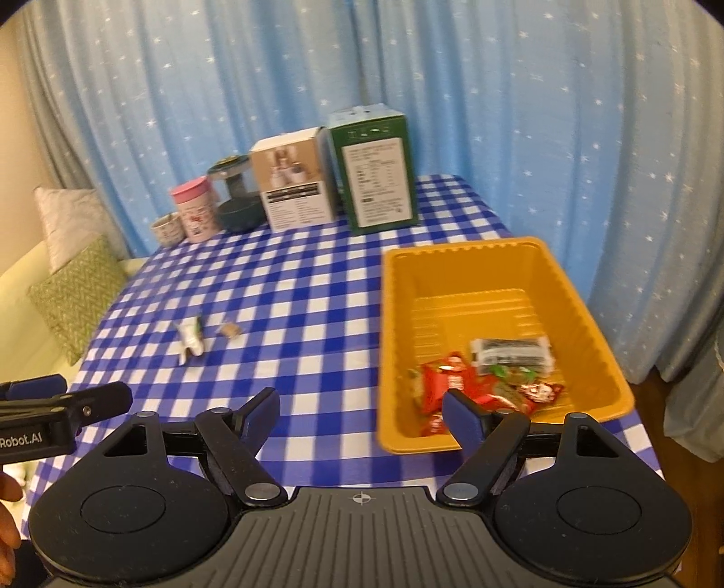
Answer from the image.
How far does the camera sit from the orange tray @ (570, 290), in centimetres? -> 31.3 cm
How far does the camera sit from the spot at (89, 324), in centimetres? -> 100.6 cm
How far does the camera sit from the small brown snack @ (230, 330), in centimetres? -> 45.5 cm
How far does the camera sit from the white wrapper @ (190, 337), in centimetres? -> 43.5 cm
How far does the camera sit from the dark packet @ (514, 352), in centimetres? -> 32.0 cm
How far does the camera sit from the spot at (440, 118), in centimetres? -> 72.6 cm
